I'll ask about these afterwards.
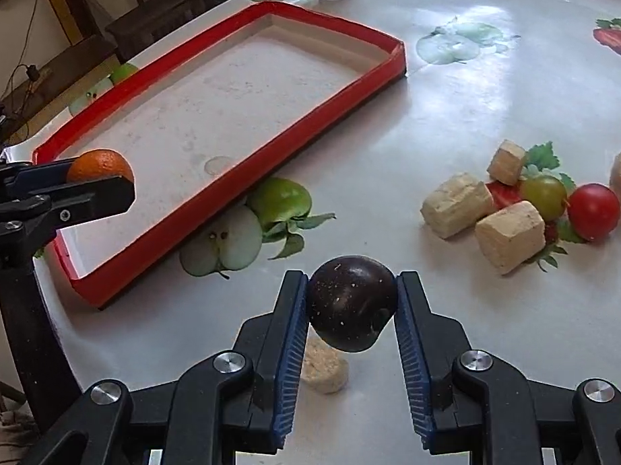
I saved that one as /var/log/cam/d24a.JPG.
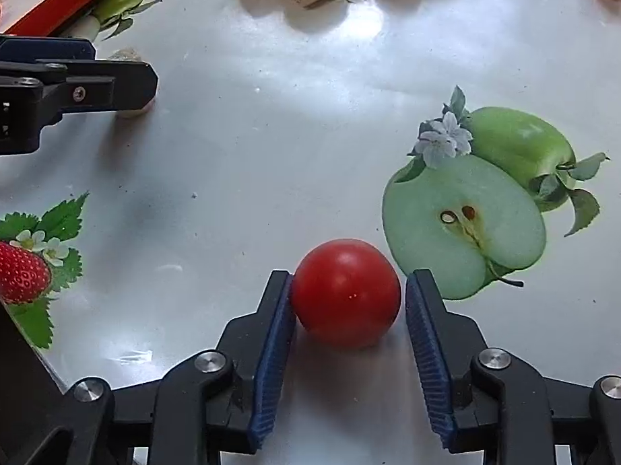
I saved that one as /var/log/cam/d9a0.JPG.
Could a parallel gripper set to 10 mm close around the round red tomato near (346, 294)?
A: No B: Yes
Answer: A
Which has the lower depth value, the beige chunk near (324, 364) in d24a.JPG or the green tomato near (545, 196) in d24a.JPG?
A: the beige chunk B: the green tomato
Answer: A
